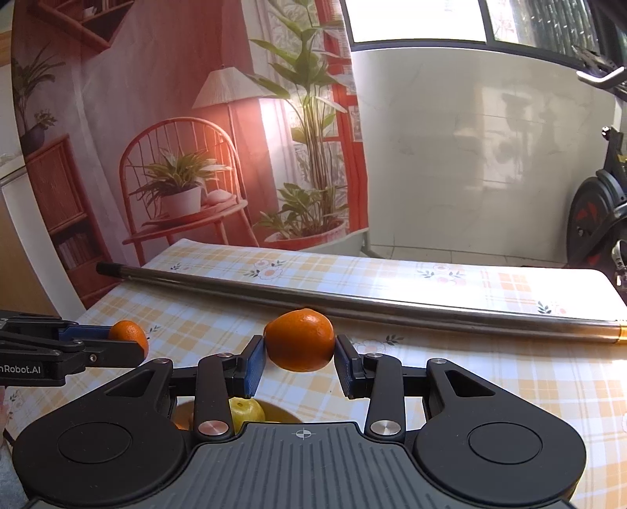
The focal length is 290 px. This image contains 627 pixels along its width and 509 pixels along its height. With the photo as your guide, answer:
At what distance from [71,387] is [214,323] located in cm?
23.9

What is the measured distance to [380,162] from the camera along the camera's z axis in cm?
122.9

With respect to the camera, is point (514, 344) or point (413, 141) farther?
point (413, 141)

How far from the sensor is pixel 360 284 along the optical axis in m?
0.408

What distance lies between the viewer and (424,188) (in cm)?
121.9

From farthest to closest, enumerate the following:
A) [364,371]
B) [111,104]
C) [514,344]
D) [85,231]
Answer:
[85,231], [111,104], [514,344], [364,371]

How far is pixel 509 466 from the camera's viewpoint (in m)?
0.036

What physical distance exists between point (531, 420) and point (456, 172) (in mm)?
1336

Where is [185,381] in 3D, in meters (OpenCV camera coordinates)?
(-0.038, 0.036, 0.087)

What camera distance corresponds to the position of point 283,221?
1083mm

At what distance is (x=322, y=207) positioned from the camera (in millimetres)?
1104

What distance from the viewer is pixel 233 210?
98.4 cm

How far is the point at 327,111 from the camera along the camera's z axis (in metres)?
0.943

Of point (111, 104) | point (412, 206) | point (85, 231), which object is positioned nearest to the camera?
point (111, 104)

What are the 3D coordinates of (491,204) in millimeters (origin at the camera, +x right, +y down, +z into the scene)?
(876, -320, 1117)

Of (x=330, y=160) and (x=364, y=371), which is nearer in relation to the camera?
(x=364, y=371)

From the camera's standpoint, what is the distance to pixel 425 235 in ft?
4.373

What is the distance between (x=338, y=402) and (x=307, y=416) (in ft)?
0.104

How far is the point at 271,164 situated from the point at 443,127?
759 mm

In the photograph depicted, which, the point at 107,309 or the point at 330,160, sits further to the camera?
the point at 330,160

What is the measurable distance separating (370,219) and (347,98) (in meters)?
0.616

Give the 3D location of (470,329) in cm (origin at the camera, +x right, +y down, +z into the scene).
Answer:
(18.3, 6.1, 27.6)

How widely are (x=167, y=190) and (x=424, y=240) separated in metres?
1.160
